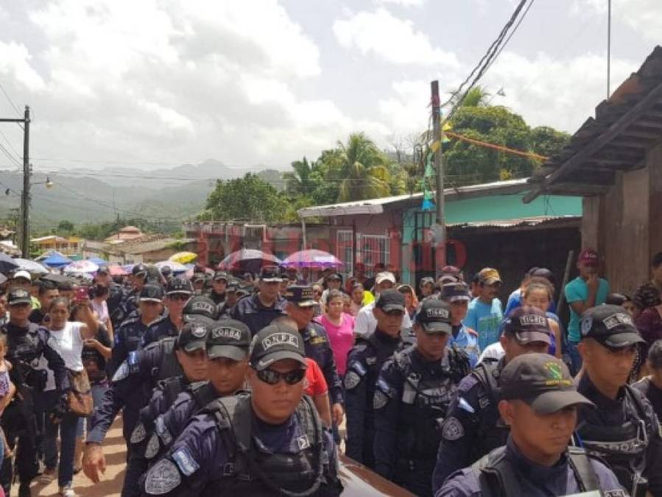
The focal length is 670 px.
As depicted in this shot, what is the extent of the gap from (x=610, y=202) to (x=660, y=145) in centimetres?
105

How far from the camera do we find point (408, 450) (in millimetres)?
3963

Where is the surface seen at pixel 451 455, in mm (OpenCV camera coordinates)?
(538, 922, 2992)

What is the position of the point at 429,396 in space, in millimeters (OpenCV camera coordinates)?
(577, 865, 3924)

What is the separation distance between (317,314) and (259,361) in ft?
22.1

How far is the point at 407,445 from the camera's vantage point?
3.97m

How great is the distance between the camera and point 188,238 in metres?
40.0

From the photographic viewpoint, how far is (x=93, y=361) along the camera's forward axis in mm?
7012

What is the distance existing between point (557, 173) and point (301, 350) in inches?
240

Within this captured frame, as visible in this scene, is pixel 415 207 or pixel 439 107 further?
pixel 415 207

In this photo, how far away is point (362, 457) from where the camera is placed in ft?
15.7

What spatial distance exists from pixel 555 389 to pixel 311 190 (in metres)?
40.5

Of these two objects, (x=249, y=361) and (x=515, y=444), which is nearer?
(x=515, y=444)

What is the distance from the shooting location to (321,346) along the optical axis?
555 cm

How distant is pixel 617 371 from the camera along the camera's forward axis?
2.94 meters

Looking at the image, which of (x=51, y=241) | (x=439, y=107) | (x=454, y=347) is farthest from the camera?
(x=51, y=241)

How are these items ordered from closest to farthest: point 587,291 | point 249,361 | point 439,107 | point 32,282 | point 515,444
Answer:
point 515,444, point 249,361, point 587,291, point 32,282, point 439,107

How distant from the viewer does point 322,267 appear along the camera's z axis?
16.4m

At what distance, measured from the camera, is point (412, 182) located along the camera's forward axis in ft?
68.1

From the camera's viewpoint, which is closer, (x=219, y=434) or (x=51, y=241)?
(x=219, y=434)

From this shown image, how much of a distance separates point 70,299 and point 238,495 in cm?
595

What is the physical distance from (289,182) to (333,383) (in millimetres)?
38590

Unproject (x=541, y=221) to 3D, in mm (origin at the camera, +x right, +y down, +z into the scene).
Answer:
(3765, -474, 12000)
